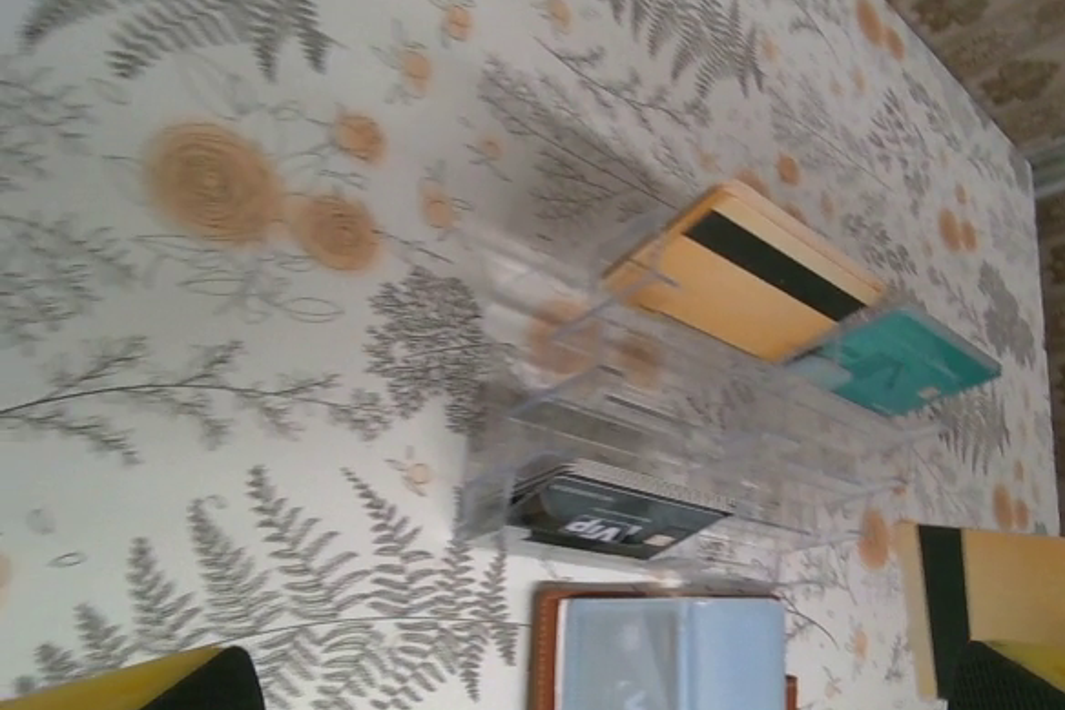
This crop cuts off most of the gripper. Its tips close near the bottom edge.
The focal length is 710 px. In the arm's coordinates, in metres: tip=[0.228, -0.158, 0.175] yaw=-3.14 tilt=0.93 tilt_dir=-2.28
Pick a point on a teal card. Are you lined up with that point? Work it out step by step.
Teal card: pixel (898, 362)
Where the gripper would land if it went straight down: (247, 615)
Error right in the image ≈ 0.214 m
Error up in the image ≈ 0.094 m
Image right, in the arm's axes = (cos(yaw), sin(yaw)) = (cos(-3.14), sin(-3.14)) = (-1.000, -0.002)
Image up, in the arm's axes = (-sin(yaw), cos(yaw)) = (0.002, -1.000)
Move = error right × image right + error up × image up = 0.214 × (-1.000, -0.002) + 0.094 × (0.002, -1.000) = (-0.214, -0.094) m
Target = tip + move = (0.228, -0.158) + (-0.214, -0.094) = (0.014, -0.252) m
Distance to move = √((-0.214)² + (-0.094)²) = 0.234 m
Lined up (within 0.02 m)? 0.234 ≥ 0.02, so no
